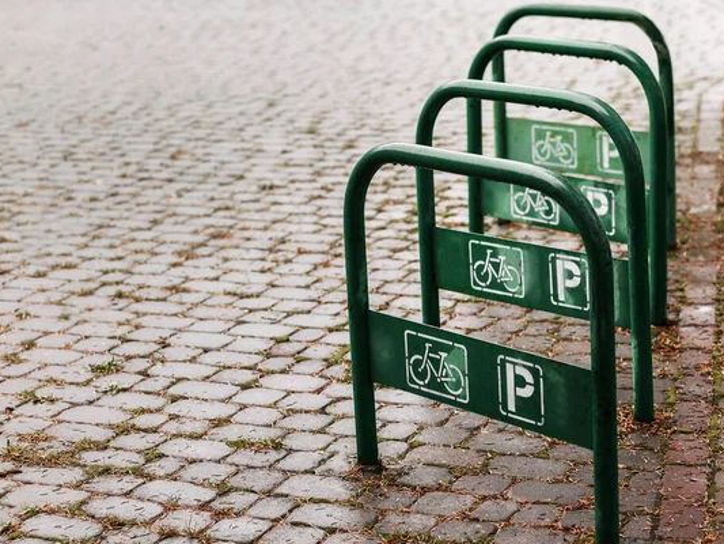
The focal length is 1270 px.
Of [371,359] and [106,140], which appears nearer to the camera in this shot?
[371,359]

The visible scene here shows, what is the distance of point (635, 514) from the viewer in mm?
4047

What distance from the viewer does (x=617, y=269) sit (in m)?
4.72

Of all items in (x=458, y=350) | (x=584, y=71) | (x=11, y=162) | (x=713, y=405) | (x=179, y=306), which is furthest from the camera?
(x=584, y=71)

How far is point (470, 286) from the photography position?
4.72 metres

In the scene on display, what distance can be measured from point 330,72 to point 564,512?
311 inches

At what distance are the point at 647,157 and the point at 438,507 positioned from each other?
2527mm

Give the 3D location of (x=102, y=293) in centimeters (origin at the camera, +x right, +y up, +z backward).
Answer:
(-131, -11, -638)

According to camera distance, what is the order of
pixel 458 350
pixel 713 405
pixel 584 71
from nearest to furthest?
pixel 458 350, pixel 713 405, pixel 584 71

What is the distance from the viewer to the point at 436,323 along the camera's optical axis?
544cm

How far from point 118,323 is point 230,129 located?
3917 millimetres

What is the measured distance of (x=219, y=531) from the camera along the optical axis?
406 centimetres

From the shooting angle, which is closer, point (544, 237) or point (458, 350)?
point (458, 350)

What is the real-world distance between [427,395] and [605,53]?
202cm

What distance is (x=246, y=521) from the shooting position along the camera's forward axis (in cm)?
412

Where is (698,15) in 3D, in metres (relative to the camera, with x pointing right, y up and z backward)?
(3.51, 2.67, -13.24)

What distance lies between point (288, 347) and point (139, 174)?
3.29 meters

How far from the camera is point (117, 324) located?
596cm

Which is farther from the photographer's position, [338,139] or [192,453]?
[338,139]

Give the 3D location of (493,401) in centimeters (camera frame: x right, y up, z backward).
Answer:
(42, -41, -403)

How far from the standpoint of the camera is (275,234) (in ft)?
23.6

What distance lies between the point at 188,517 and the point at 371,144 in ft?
16.9

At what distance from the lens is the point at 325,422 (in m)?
4.88
